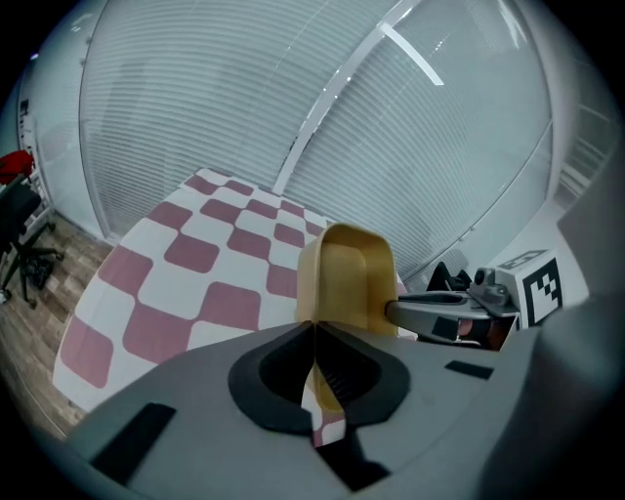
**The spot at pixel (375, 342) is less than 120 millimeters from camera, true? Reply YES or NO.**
YES

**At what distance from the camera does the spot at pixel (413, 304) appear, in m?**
The spot at pixel (413, 304) sits about 0.128 meters away.

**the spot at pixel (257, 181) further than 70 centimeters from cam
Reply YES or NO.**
NO

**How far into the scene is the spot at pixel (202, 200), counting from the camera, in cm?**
Roughly 28.7 centimeters from the viewpoint.

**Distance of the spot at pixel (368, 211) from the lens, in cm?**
The spot at pixel (368, 211) sits about 60.1 centimeters away.

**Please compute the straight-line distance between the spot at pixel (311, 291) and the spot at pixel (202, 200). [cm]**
Somewhere around 34.1 centimeters.

